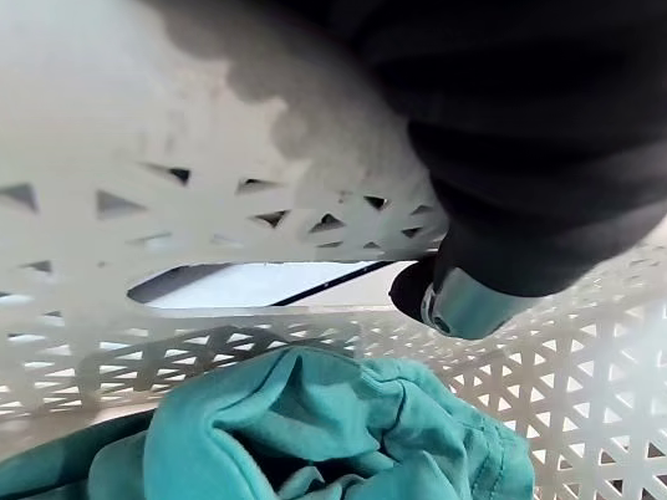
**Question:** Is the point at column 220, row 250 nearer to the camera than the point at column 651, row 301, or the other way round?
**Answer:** Should be the point at column 220, row 250.

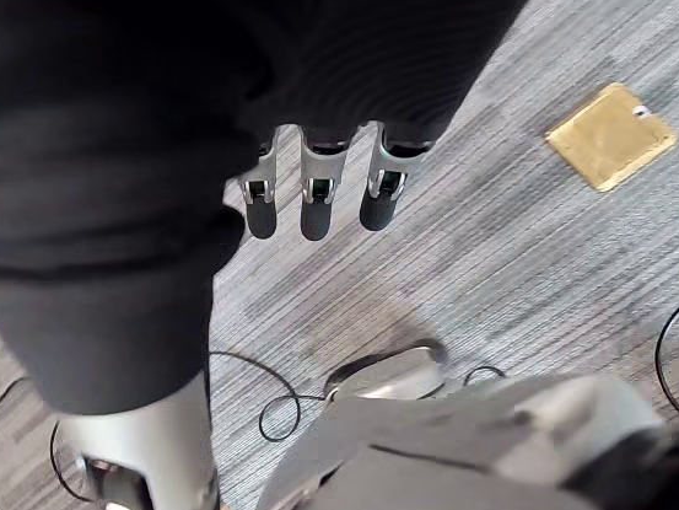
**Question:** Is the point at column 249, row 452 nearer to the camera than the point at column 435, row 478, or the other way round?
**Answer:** Should be the point at column 435, row 478.

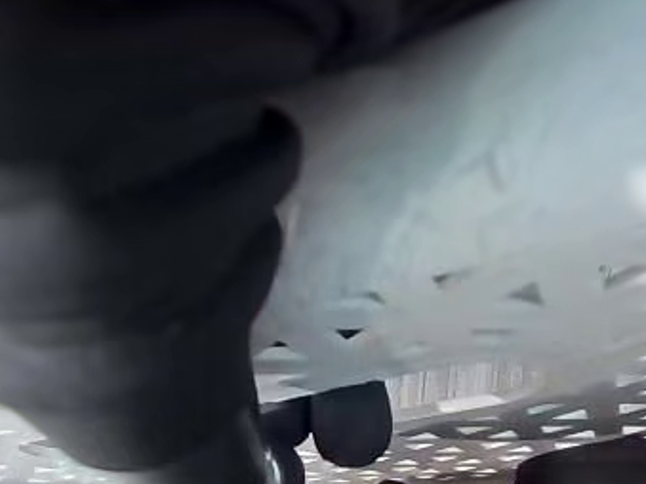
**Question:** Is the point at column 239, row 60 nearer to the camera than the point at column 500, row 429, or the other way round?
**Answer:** Should be the point at column 239, row 60.

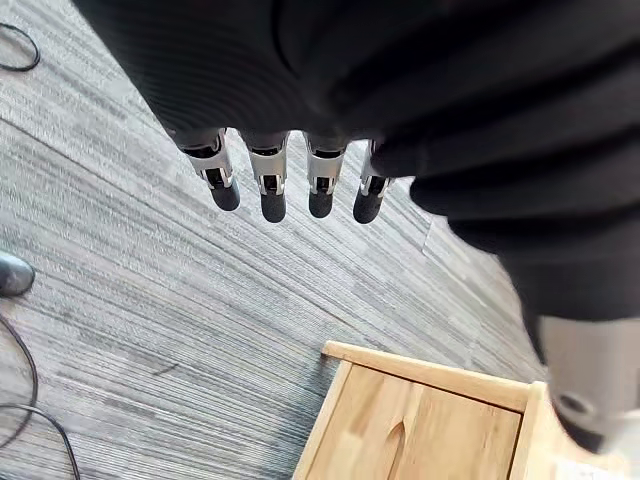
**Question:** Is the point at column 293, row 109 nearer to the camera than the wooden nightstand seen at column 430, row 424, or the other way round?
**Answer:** Should be the point at column 293, row 109.

